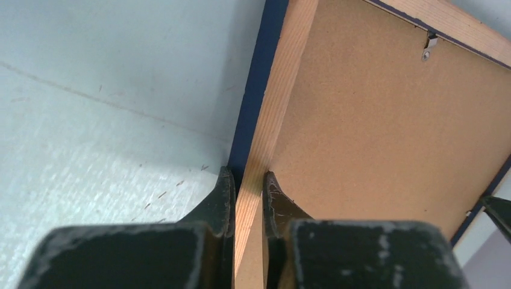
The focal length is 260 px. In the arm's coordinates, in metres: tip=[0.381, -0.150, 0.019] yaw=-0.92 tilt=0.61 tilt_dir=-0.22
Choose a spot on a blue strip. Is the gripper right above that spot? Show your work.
Blue strip: at (270, 36)
Where the gripper would land: (247, 169)
Offset right in the picture ~ 0.010 m
Offset up in the picture ~ 0.074 m
Picture right, in the arm's axes = (cos(yaw), sin(yaw)) = (cos(-0.92), sin(-0.92)) = (0.606, -0.796)
Picture up, in the arm's axes = (-sin(yaw), cos(yaw)) = (0.796, 0.606)
Move = offset right * picture right + offset up * picture up = 0.010 * (0.606, -0.796) + 0.074 * (0.796, 0.606) = (0.065, 0.037) m
Goal = tip + move = (0.381, -0.150) + (0.065, 0.037) = (0.446, -0.113) m
Distance to move = sqrt(0.065**2 + 0.037**2) = 0.075 m
Lined up (within 0.02 m)? 0.075 >= 0.02, so no
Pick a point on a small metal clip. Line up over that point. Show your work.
Small metal clip: at (431, 36)
Where the gripper would land: (247, 169)
Offset right in the picture ~ 0.140 m
Offset up in the picture ~ 0.068 m
Picture right, in the arm's axes = (cos(yaw), sin(yaw)) = (cos(-0.92), sin(-0.92)) = (0.606, -0.796)
Picture up, in the arm's axes = (-sin(yaw), cos(yaw)) = (0.796, 0.606)
Move = offset right * picture right + offset up * picture up = 0.140 * (0.606, -0.796) + 0.068 * (0.796, 0.606) = (0.139, -0.070) m
Goal = tip + move = (0.381, -0.150) + (0.139, -0.070) = (0.520, -0.220) m
Distance to move = sqrt(0.139**2 + (-0.070)**2) = 0.156 m
Lined up to begin with (within 0.02 m)? 0.156 >= 0.02, so no
